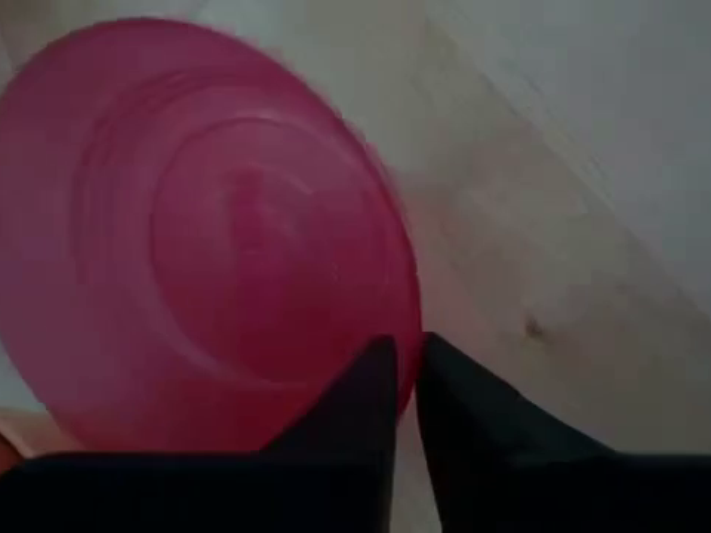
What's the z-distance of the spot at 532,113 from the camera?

About 145 millimeters from the camera.

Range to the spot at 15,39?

I'd say 287 millimeters.

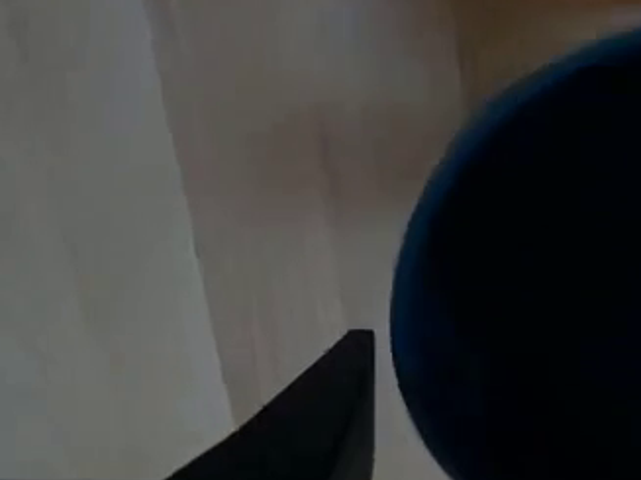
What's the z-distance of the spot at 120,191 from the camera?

About 219 millimeters from the camera.

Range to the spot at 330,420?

I'd say 69 millimeters.

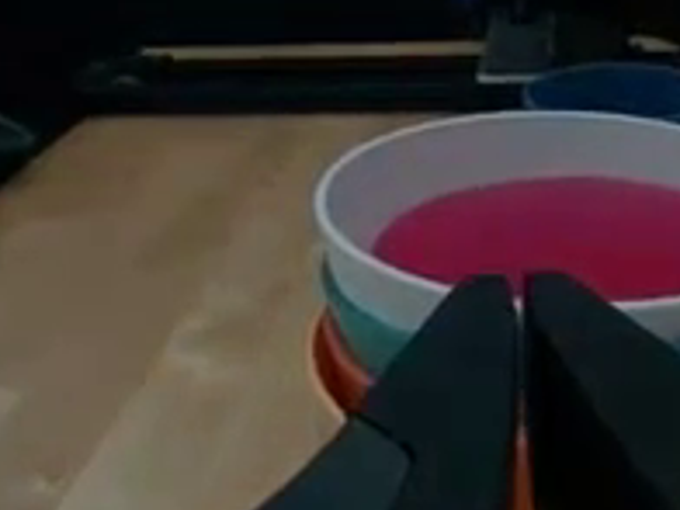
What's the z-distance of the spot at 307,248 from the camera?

About 586 millimeters from the camera.

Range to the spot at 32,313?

I'd say 542 millimeters.

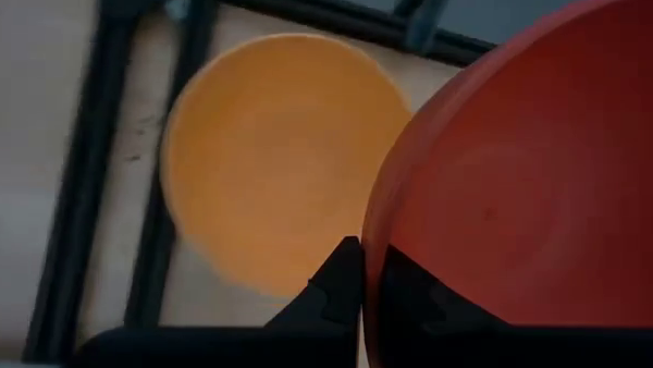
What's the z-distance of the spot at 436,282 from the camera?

About 72 millimeters from the camera.

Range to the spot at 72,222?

I'd say 267 millimeters.

